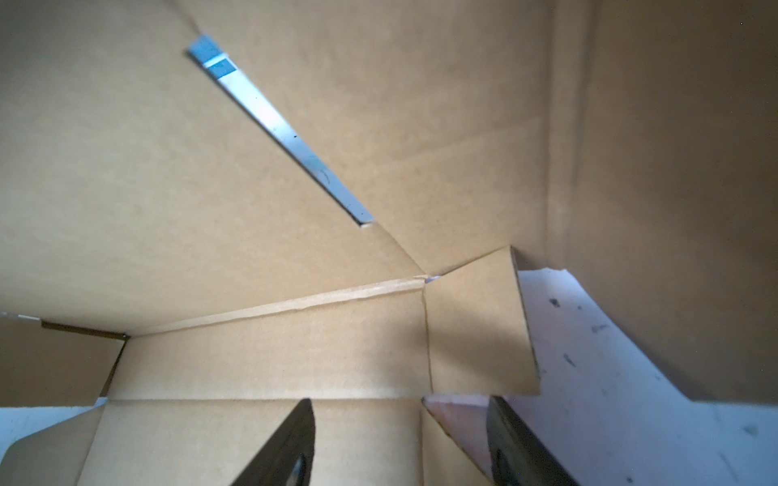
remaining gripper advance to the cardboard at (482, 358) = 13 millimeters
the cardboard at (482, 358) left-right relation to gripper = right
